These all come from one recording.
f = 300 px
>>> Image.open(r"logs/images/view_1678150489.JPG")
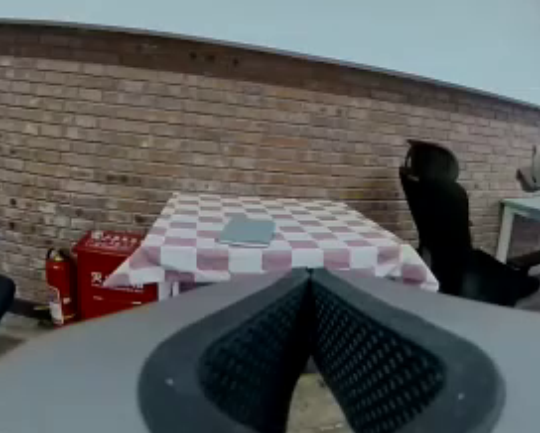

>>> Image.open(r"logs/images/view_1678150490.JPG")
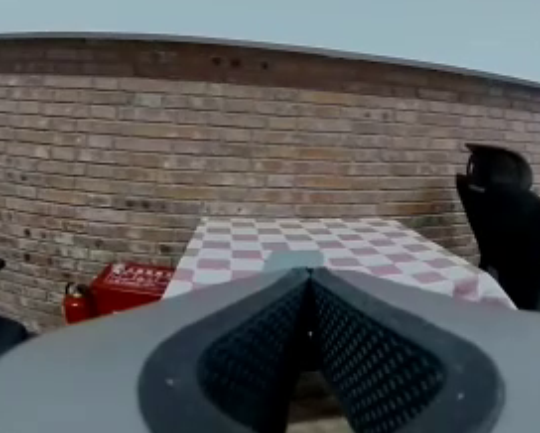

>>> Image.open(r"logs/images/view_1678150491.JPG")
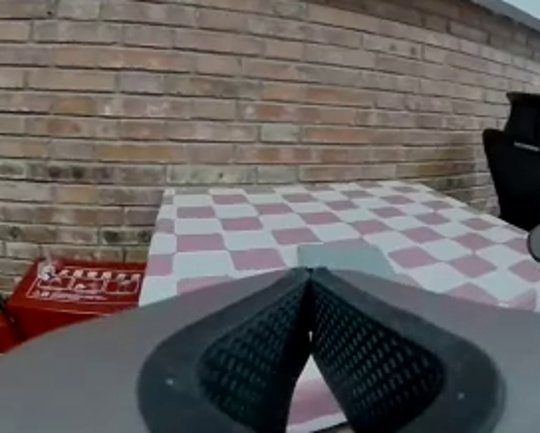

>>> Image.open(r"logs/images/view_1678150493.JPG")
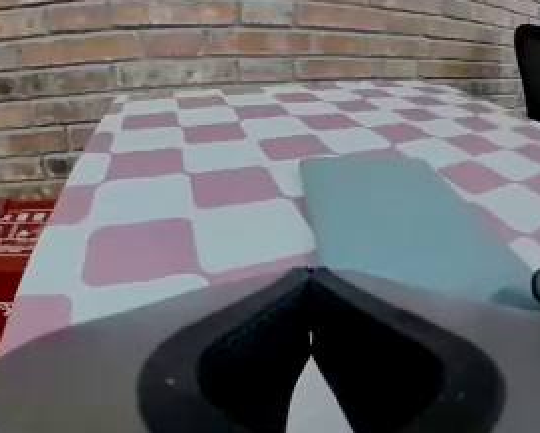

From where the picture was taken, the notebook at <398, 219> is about 25 cm away.
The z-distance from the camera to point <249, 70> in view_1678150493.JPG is 56 cm.
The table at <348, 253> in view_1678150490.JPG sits 91 cm from the camera.
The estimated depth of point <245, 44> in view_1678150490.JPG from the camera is 95 cm.
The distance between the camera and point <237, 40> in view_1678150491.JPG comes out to 67 cm.
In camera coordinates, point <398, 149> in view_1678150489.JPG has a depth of 149 cm.
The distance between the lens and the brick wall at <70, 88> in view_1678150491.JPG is 63 cm.
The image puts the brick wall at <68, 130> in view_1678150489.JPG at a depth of 119 cm.
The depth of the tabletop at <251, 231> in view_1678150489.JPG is 97 cm.
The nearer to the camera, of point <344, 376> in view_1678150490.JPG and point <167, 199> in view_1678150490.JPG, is point <344, 376> in view_1678150490.JPG.
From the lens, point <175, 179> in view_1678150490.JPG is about 117 cm away.
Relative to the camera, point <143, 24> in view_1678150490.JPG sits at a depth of 88 cm.
